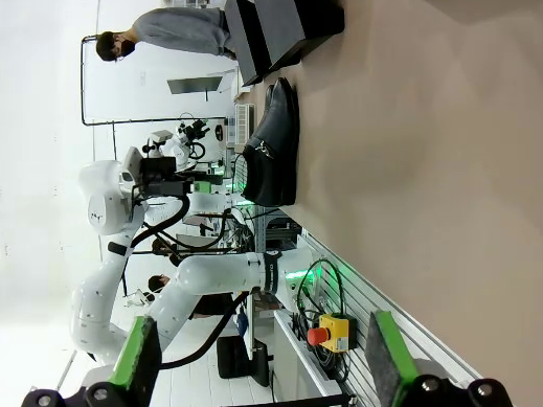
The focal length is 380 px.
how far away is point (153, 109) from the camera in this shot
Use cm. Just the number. 417
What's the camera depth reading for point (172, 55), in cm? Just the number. 407
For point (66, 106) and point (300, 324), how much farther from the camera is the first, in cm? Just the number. 357
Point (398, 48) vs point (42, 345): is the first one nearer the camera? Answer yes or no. Yes
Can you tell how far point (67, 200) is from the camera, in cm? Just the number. 475
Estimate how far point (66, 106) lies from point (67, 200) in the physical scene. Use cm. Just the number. 133
